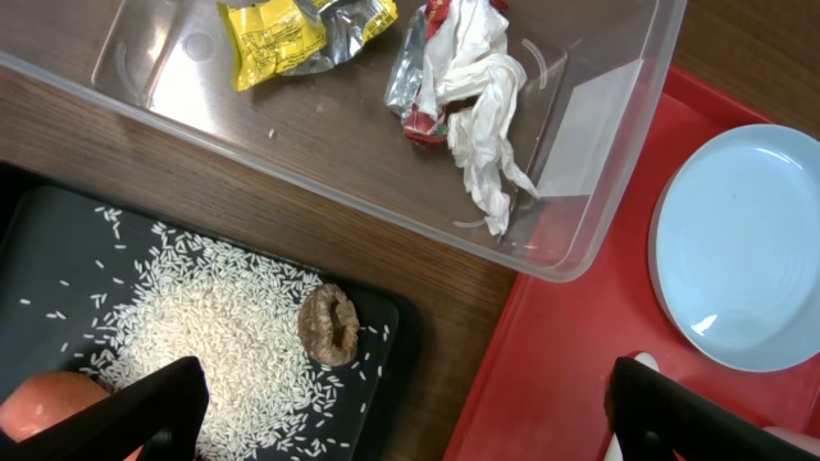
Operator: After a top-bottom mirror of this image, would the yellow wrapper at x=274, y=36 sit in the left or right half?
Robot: left
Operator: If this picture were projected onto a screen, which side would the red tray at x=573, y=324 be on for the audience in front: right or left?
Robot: right
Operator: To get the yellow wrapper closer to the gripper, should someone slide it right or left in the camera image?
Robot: right
